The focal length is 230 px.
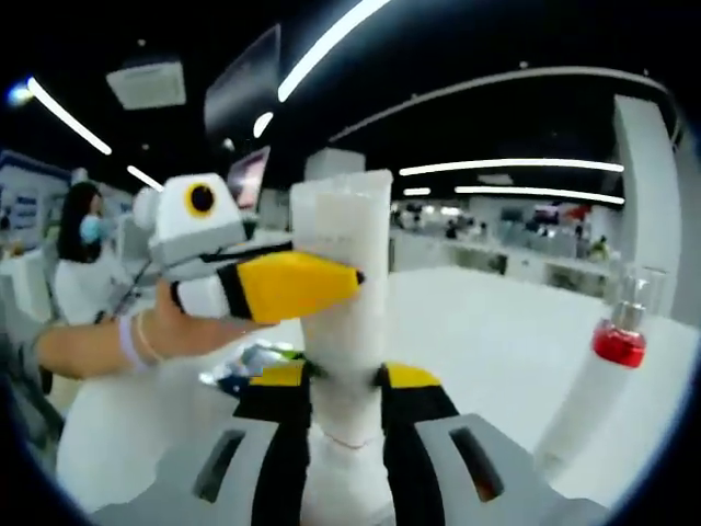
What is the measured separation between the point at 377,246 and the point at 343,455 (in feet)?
0.551

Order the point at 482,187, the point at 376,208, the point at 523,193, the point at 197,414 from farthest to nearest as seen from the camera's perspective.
the point at 482,187
the point at 523,193
the point at 197,414
the point at 376,208

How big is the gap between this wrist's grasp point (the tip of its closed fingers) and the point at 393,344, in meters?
0.219

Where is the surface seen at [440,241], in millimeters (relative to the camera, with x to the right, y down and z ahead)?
(1058, -230, 2475)

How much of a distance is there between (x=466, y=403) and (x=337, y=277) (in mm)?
219

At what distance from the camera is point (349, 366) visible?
0.357ft

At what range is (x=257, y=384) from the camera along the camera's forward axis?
0.084 m

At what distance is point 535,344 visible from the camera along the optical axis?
282 millimetres

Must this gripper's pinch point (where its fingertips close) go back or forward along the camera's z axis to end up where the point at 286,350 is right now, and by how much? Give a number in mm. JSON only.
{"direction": "forward", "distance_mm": 172}

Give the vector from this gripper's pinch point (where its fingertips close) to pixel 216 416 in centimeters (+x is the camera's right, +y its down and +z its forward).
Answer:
(-13.4, 9.1, 3.0)

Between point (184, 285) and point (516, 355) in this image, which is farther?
point (516, 355)

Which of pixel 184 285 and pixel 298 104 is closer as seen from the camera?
pixel 184 285

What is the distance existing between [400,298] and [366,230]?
0.482m

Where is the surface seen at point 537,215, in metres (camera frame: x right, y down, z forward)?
(3.689, -0.905, 3.339)

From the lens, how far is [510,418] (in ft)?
0.498

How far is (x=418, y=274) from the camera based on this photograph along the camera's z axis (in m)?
0.798

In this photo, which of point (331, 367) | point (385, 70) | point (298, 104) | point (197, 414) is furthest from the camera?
point (298, 104)

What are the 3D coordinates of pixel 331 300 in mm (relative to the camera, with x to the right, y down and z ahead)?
(-6, 15, 88)

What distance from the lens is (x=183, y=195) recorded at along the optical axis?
138mm

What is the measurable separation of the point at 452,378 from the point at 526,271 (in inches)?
79.46

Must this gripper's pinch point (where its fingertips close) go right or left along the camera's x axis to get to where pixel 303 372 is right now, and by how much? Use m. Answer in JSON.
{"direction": "left", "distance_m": 0.032}

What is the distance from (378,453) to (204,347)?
173 mm

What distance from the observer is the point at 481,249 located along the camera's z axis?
7.041ft

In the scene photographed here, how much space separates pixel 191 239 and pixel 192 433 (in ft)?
0.556

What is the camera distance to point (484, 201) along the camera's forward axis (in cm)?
446.7

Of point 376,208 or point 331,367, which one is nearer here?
point 376,208

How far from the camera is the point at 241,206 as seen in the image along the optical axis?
750 mm
